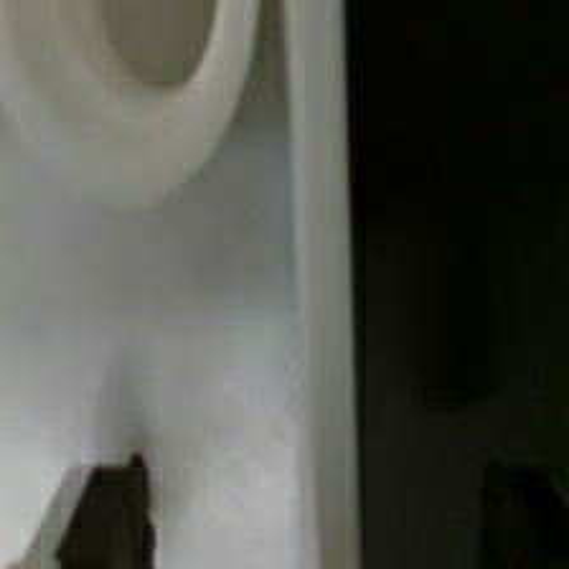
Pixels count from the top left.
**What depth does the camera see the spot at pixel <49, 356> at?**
4.7 in.

